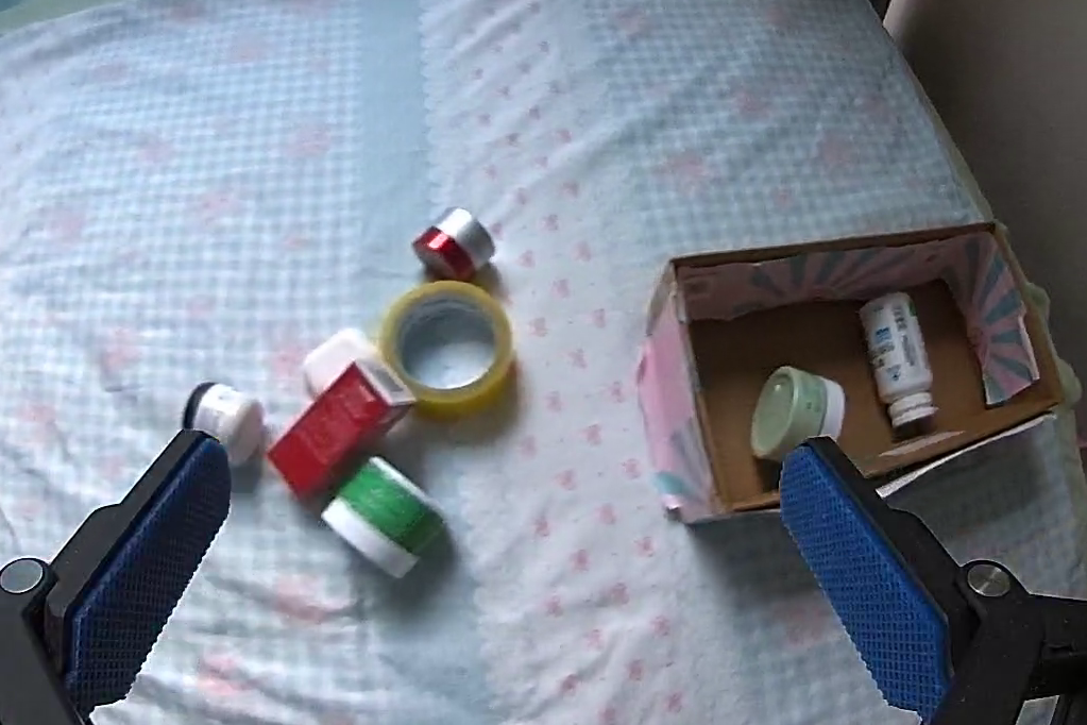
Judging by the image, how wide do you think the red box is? 52 mm.
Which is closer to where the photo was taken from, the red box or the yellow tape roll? The red box.
